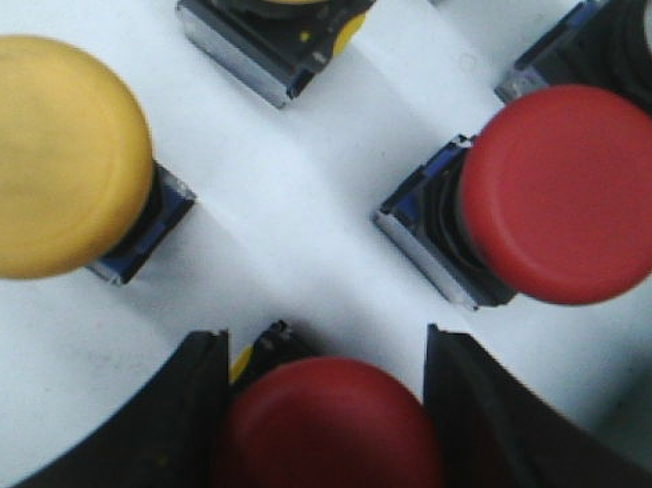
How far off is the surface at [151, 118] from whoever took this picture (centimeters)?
17.4 centimeters.
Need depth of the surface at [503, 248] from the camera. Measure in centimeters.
10.9 centimeters.
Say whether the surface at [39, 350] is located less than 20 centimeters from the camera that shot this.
Yes.
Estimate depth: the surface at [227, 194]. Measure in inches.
6.9 inches.
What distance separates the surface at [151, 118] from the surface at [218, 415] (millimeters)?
91 millimeters.
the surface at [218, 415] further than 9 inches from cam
No.
